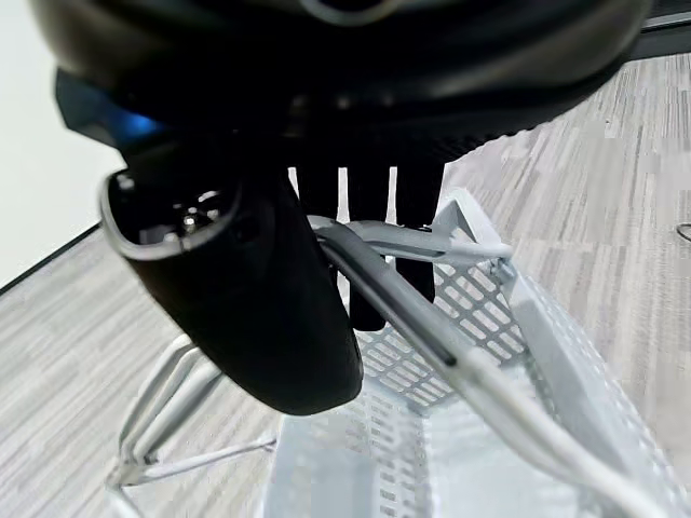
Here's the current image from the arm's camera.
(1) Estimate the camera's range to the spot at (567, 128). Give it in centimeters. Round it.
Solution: 134 centimetres
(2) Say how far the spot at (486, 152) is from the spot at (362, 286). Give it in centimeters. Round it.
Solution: 153 centimetres
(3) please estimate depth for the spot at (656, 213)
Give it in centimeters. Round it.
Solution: 87 centimetres
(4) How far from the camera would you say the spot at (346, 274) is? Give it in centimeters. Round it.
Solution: 9 centimetres
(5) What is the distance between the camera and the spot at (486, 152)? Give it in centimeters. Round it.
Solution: 141 centimetres
